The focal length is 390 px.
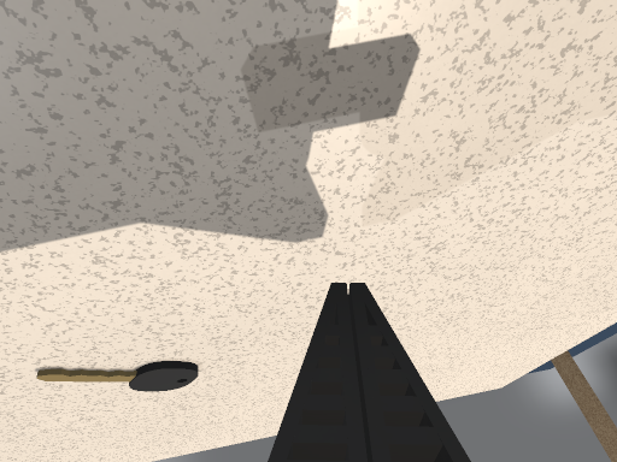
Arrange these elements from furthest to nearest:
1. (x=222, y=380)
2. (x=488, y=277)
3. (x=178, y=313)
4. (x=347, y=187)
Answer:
(x=222, y=380), (x=488, y=277), (x=178, y=313), (x=347, y=187)

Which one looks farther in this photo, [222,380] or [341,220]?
[222,380]

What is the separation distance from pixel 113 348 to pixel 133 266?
4.7 cm

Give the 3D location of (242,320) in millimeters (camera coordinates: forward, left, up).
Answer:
(130, 22, -30)

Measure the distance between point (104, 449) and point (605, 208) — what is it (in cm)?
26.4

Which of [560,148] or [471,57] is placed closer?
[471,57]

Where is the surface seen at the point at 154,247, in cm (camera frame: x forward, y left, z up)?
(9.0, 3.6, -0.4)

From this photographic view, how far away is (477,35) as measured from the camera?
0.214 ft

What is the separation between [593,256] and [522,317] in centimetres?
5.4

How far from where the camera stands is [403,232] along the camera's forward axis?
0.357ft

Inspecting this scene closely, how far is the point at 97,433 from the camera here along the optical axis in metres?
0.19

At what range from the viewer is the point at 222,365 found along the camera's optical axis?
0.16m

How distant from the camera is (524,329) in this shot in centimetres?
21.5

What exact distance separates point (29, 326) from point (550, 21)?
0.14 meters

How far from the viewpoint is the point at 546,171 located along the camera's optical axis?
0.330 ft

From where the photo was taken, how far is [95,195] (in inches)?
2.92

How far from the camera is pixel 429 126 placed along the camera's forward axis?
0.260ft
